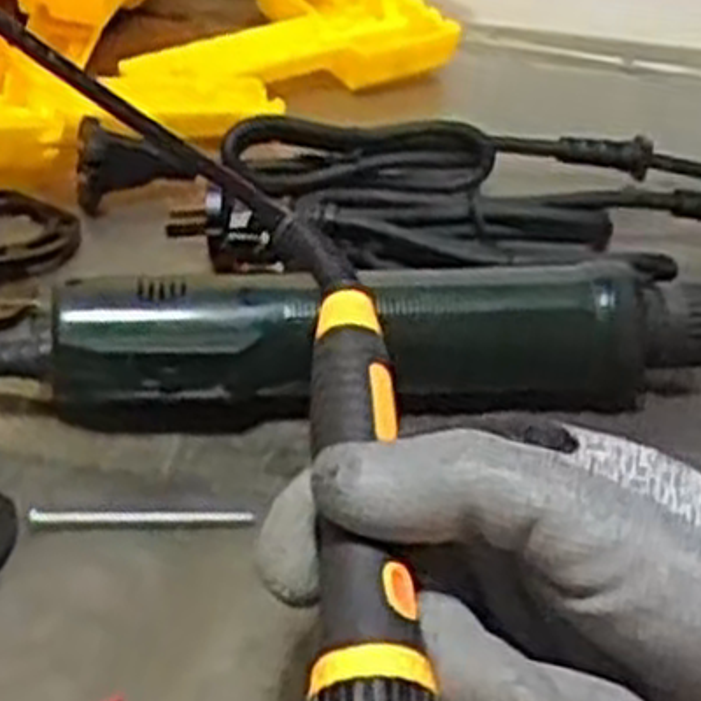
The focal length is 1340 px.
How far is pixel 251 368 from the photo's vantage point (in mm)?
399

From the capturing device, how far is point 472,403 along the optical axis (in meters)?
0.425

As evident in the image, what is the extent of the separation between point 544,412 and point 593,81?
282mm

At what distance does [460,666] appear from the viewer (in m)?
0.267

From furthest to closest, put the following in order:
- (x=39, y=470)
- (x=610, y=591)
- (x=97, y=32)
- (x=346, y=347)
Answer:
(x=97, y=32) > (x=39, y=470) > (x=346, y=347) > (x=610, y=591)

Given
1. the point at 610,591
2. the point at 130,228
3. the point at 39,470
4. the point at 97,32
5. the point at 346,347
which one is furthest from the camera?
the point at 97,32

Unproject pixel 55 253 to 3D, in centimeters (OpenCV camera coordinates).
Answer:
(-10.7, -3.5, 47.8)

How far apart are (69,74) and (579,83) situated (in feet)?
1.349

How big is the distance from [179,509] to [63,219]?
159mm

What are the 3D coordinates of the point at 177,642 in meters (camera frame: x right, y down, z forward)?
(-0.044, 0.075, 0.343)

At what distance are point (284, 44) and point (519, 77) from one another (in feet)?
0.426

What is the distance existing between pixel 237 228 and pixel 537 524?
0.753ft

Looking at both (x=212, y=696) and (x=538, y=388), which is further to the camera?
(x=538, y=388)

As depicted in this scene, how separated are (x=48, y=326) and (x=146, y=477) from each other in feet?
0.180

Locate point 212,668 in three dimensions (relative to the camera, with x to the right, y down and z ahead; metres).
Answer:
(-0.035, 0.080, 0.337)

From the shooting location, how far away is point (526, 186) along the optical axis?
558 mm

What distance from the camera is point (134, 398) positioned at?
0.398m

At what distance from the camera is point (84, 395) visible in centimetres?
39.9

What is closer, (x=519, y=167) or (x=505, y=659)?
(x=505, y=659)

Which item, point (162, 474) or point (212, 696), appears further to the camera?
point (162, 474)

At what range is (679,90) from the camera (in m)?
0.649

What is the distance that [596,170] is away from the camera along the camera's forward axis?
1.800 feet

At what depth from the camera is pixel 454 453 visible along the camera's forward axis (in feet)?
0.886
